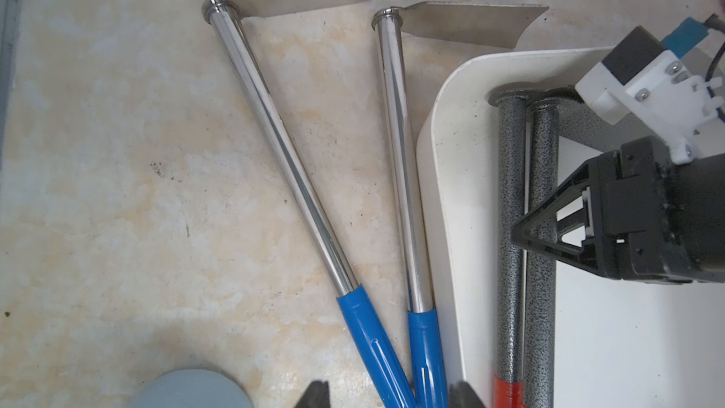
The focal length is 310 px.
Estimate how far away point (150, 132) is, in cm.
25.2
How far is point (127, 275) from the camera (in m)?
0.25
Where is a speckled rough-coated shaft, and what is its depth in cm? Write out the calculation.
Location: (511, 104)
Edge pixels: (510, 383), (511, 95)
Span in the image = √((511 - 510)² + (383 - 95)²) = 288 px
Physical span ≈ 22.0 cm
Depth = focal length · physical span / span in the image = 310 · 22.0 / 288 = 23.7 cm
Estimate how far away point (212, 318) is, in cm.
25.5
